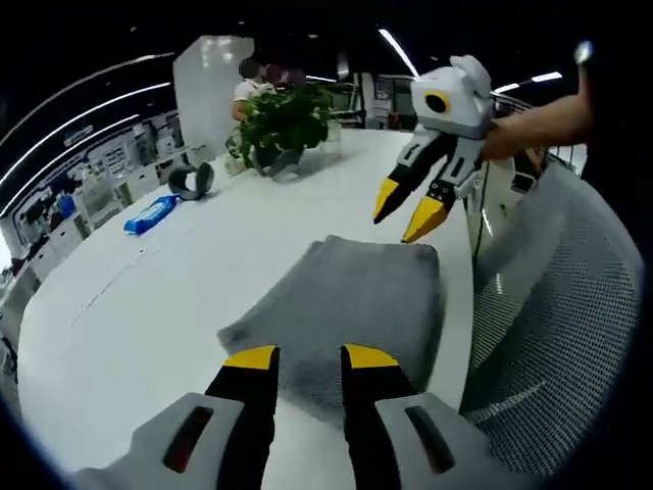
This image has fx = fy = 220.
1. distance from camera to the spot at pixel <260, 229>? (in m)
0.377
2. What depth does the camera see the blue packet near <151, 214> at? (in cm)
46.9
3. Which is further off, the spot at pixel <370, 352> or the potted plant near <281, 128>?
potted plant near <281, 128>
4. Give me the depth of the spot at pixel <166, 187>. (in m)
0.773
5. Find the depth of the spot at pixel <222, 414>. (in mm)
44
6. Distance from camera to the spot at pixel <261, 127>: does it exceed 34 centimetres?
yes
